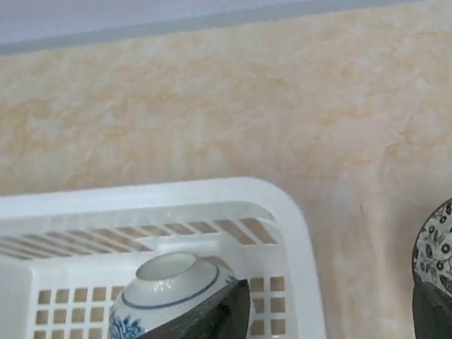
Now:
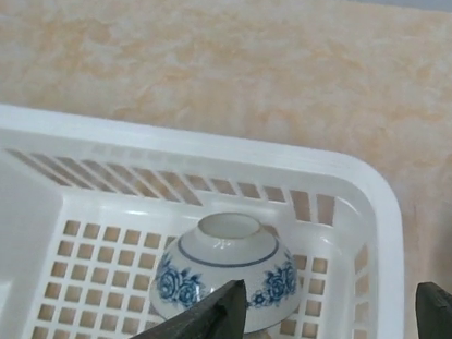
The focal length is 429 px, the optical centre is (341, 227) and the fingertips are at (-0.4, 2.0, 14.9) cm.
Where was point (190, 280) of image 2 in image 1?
[131, 327]
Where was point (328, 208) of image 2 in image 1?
[260, 229]
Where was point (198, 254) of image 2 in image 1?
[139, 300]
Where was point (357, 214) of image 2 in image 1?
[278, 230]
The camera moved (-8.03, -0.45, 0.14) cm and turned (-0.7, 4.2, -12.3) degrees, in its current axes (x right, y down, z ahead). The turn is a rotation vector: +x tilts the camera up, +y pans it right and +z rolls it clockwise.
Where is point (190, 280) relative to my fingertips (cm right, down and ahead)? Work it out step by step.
Match in image 1: (131, 327)
Lens distortion: small
Corrected for the turn = (131, 327) rotated by (0.7, -4.2, 12.3) degrees = (74, 273)
Disparity in x = 74 - 190 = -116 px
Pixels from centre = 74 - 341 = -267 px
Depth = (focal length · move right - pixels from centre · move ahead) / disparity = (429 · (-8.03) - (-267) · 0.14) / (-116) = (-3444.87 - (-37.38)) / (-116) = -3407.49 / (-116) = 29.4 cm
Right of the camera = (x - centre x) · depth / focal length = (190 - 341) · 29.4 / 429 = -10.3 cm
Down from the camera = (y - centre y) · depth / focal length = (280 - 227) · 29.4 / 429 = 3.6 cm
From the fingertips = (right, down, depth) - fingertips = (-10.3, 3.6, 29.4) - (-0.4, 2.0, 14.9) = (-9.9, 1.6, 14.5) cm
Is that point where the fingertips would close? no
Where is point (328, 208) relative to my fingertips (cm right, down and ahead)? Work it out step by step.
Match in image 1: (260, 229)
Lens distortion: small
Corrected for the turn = (260, 229) rotated by (0.7, -4.2, 12.3) degrees = (229, 203)
Disparity in x = 229 - 328 = -99 px
Pixels from centre = 229 - 341 = -112 px
Depth = (focal length · move right - pixels from centre · move ahead) / disparity = (429 · (-8.03) - (-112) · 0.14) / (-99) = (-3444.87 - (-15.68)) / (-99) = -3429.19 / (-99) = 34.6 cm
Right of the camera = (x - centre x) · depth / focal length = (328 - 341) · 34.6 / 429 = -1.0 cm
Down from the camera = (y - centre y) · depth / focal length = (208 - 227) · 34.6 / 429 = -1.5 cm
From the fingertips = (right, down, depth) - fingertips = (-1.0, -1.5, 34.6) - (-0.4, 2.0, 14.9) = (-0.6, -3.5, 19.7) cm
Is that point where the fingertips would close? no
